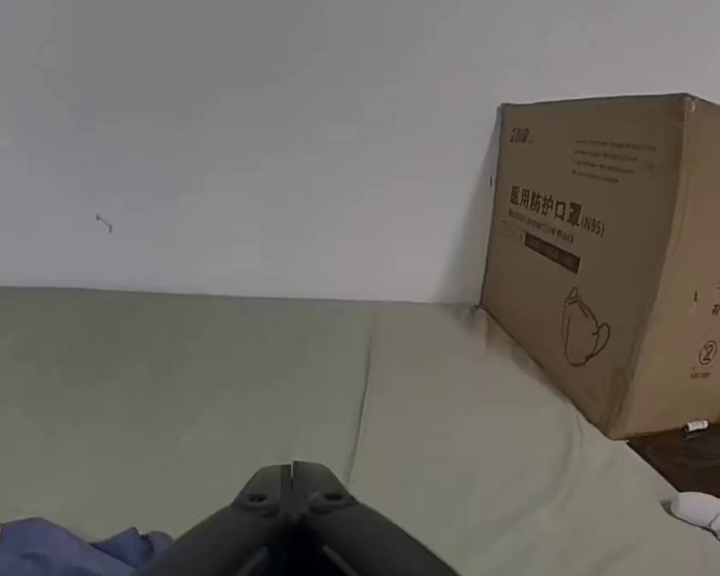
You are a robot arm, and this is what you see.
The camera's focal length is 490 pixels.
Prompt: Which has the lower depth value, point (504,322) or the large brown cardboard box at (657,250)?
a: the large brown cardboard box at (657,250)
b: point (504,322)
Response: a

Prompt: does the camera sit more than 66 cm from point (543,144)
a: Yes
b: No
Response: a

Prompt: Is it point (406,368) or point (447,200) that's farther from the camera?
a: point (447,200)
b: point (406,368)
Response: a

Prompt: Compare the depth of point (609,33) and point (15,444). Which is farther?
a: point (609,33)
b: point (15,444)
Response: a

Prompt: Check whether the distance from the camera to point (440,273) exceeds 200 cm.
a: No
b: Yes
Response: a

Prompt: So how far is point (15,444) from point (504,322)?
a: 96 cm
b: 45 cm
Response: a

Prompt: Can you estimate how far the large brown cardboard box at (657,250) is from point (406,368)?
a: 45 cm
b: 20 cm
Response: a

